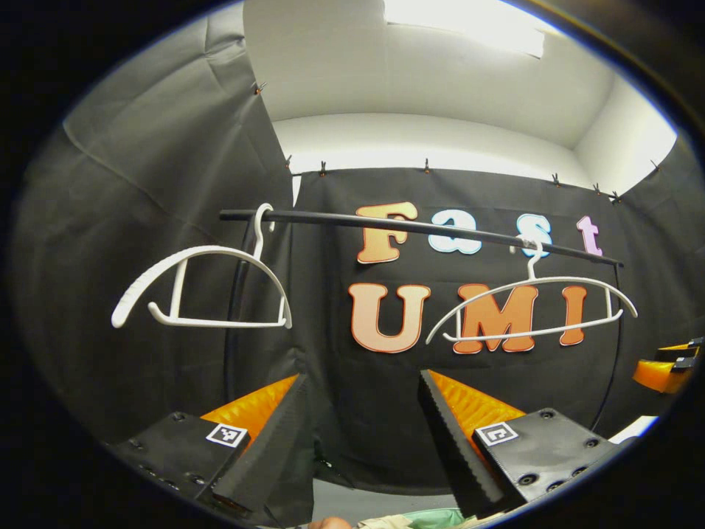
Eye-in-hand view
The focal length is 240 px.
Which is nearer to us in this shot, the thin black metal rail at pixel (408, 226) or the spot at pixel (269, 349)? Answer in a sentence.
Answer:
The thin black metal rail at pixel (408, 226) is closer.
Which is closer: the spot at pixel (296, 319), the spot at pixel (402, 107)? Tell me briefly.
Answer:
Looks like the spot at pixel (296, 319).
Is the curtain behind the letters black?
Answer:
Yes, the curtain behind the letters is black.
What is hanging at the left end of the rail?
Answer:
It is a white clothes hanger.
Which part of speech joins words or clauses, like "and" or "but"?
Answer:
A conjunction joins words or clauses.
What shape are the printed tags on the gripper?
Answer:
The printed tags are square.
How much distance separates the camera from the spot at pixel (514, 244) in mm? Tell me briefly.
Answer:
Estimated at 323 mm.
From where this photo was taken, how far away is the spot at pixel (370, 89) in mm? Answer in a sentence.
Answer:
The spot at pixel (370, 89) sits about 1371 mm away.
